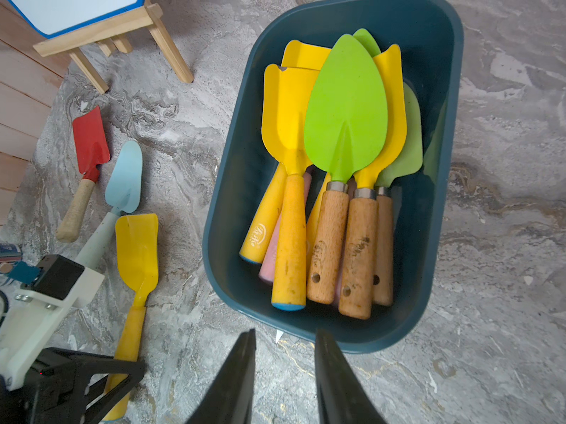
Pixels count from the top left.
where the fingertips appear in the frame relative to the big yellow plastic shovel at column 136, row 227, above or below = Below
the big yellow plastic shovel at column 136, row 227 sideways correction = Left 0.18 m
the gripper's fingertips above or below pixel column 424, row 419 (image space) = Above
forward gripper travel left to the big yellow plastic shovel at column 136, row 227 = 0.18 m
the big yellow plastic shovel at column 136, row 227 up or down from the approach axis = Down
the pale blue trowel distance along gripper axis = 0.24 m
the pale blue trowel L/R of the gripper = Left
